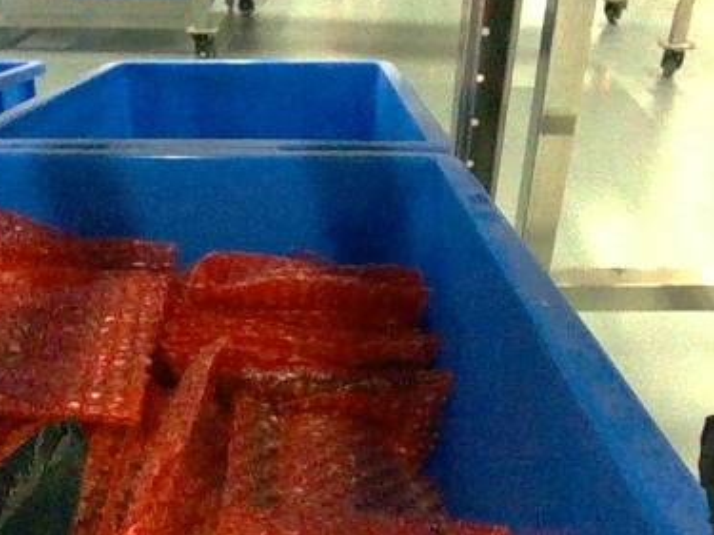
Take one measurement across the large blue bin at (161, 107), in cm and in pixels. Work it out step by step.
Physical span ~ 34.8 cm
Edges: (18, 107), (425, 107)
Apparent span = 425 - 18 = 407 px
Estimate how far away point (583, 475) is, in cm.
21.1
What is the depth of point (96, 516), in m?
0.297
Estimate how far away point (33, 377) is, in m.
0.365
